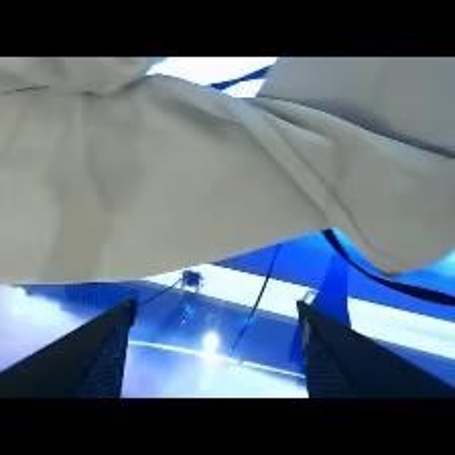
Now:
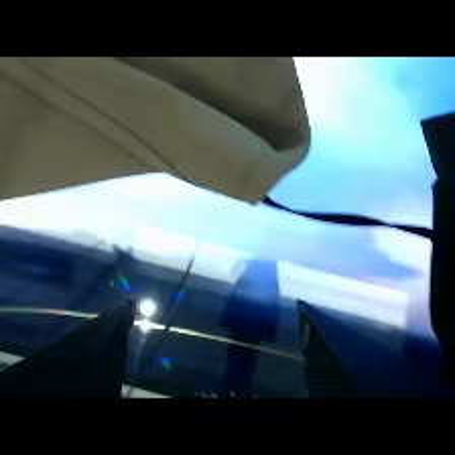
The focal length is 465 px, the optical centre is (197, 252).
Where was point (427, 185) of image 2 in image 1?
out of view
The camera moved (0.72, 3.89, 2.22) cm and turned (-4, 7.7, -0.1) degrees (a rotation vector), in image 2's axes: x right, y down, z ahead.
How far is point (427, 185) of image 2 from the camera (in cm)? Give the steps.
In image 1: out of view, so can't triangulate
Depth by eye ≈ 32.5 cm
